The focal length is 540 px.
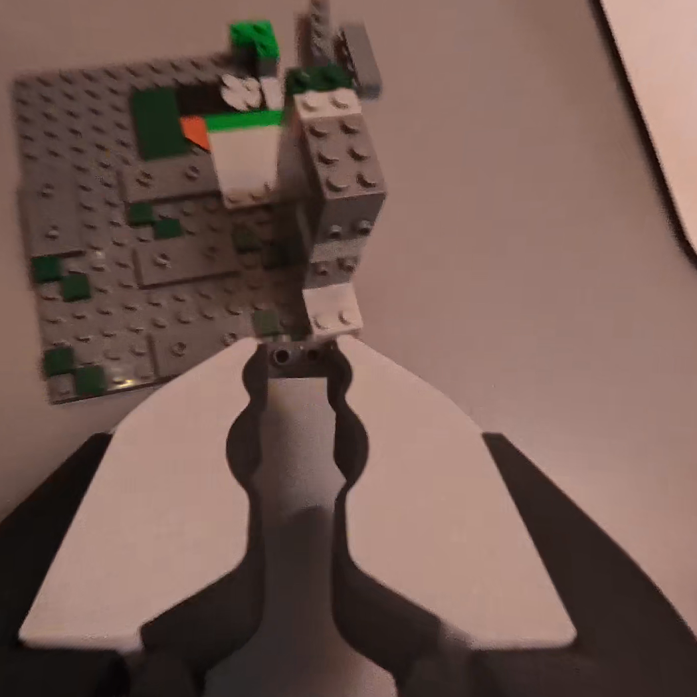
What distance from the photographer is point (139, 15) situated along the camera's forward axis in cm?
21.8

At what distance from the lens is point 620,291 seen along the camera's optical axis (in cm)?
21.4

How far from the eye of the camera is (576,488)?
181mm

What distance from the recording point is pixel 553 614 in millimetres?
67

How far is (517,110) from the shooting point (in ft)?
0.78

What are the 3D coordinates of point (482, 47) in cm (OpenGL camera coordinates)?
(5.6, 12.9, -24.8)

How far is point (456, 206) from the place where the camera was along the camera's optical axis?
0.702 feet

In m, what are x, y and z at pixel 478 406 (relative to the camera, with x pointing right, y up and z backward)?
(0.042, -0.021, -0.185)

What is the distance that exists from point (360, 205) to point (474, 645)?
102 millimetres

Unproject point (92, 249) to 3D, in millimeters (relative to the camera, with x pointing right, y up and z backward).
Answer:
(-87, 32, -173)

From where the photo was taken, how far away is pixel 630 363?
0.665ft

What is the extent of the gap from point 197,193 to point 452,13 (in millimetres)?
150

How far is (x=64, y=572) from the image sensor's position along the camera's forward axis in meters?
0.07

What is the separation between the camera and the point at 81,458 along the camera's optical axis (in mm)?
84
